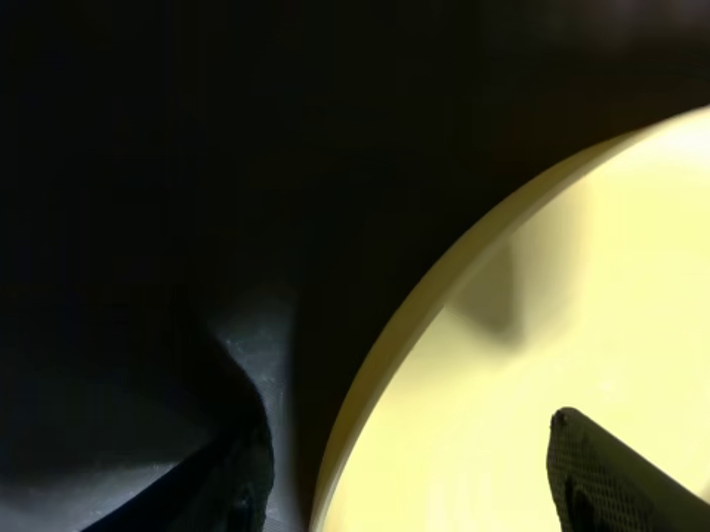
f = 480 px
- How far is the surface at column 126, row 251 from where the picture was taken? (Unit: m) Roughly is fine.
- Looks like 0.07 metres.
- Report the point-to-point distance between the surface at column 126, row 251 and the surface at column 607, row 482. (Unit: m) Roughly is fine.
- roughly 0.08 metres
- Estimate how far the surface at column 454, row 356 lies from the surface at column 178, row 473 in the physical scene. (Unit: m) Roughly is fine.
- approx 0.05 metres
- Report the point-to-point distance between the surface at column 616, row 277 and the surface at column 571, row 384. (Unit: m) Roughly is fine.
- My estimate is 0.03 metres.
